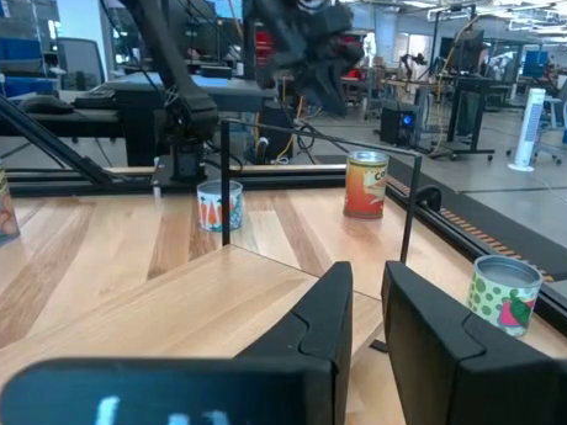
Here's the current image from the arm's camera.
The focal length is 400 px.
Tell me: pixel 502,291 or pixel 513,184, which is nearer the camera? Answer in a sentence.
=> That's pixel 502,291.
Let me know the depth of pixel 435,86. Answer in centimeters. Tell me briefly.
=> Maybe 443.9 centimetres.
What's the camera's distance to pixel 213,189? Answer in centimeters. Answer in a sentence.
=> I'd say 61.1 centimetres.
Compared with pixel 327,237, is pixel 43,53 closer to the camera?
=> no
